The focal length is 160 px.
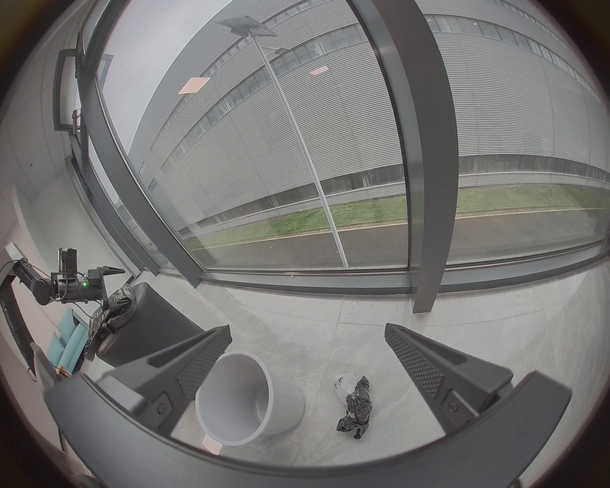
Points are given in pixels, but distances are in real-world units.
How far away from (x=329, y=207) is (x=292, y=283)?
0.400m

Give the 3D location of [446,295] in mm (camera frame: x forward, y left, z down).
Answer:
(454, -497, 177)

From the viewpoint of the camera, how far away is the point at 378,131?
0.330 m

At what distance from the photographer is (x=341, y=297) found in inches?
25.41

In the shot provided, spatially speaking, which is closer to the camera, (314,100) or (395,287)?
(314,100)

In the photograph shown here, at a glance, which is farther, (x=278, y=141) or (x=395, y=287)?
(x=395, y=287)

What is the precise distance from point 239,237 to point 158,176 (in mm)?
610

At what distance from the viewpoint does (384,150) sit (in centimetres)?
35.3

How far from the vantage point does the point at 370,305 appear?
22.33 inches

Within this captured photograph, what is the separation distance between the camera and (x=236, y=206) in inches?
25.65

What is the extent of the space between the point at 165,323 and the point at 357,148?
0.787 meters

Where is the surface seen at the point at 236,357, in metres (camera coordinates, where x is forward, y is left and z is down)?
(0.352, 0.172, 0.285)

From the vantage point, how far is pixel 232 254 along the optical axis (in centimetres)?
91.2

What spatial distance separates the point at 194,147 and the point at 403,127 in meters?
0.697

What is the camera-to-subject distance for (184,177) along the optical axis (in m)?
0.639

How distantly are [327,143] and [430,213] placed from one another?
303mm

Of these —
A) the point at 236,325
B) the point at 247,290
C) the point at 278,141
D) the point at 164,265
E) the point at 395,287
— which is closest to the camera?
the point at 278,141

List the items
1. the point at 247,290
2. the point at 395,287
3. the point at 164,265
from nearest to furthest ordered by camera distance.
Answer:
the point at 395,287
the point at 247,290
the point at 164,265

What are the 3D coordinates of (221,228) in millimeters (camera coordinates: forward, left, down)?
(784, 422, -84)

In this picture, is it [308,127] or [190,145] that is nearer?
[308,127]

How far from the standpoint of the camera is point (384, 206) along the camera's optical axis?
45.2cm

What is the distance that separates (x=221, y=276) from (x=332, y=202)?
925 mm

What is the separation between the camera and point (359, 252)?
0.597 meters
